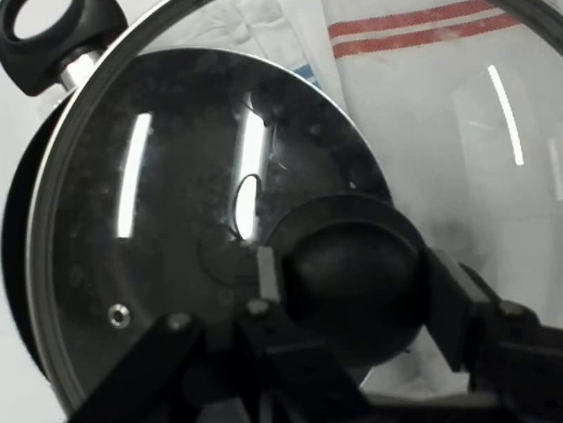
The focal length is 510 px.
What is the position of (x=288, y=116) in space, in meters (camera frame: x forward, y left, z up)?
(0.208, -0.003, 0.038)

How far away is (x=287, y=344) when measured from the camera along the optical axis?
0.11m

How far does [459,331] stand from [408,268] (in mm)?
26

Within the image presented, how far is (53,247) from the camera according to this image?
0.21 m

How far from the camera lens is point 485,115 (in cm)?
37.5

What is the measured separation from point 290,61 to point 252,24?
4.2 cm

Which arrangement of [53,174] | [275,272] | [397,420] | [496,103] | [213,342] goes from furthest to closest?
[496,103] → [53,174] → [275,272] → [213,342] → [397,420]

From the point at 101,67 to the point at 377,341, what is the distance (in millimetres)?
146

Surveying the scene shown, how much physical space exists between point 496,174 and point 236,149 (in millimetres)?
239

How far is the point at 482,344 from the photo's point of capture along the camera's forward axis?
0.414 feet

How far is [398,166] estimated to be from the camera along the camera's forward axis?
0.38m

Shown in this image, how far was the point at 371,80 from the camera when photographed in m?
0.38

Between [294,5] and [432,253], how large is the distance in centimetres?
28.8

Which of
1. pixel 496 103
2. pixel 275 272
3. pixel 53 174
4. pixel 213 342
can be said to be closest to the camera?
pixel 213 342

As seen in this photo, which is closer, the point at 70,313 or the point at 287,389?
the point at 287,389

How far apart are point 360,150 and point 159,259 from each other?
9.3 centimetres

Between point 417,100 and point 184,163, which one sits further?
point 417,100

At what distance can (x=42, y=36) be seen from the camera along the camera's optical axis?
0.30m

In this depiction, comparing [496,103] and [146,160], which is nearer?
[146,160]

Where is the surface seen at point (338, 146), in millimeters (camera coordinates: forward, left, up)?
(209, -23, 26)

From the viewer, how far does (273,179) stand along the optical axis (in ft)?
0.68

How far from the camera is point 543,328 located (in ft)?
0.41

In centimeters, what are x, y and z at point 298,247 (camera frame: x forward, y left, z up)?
(16.1, -0.5, -1.1)
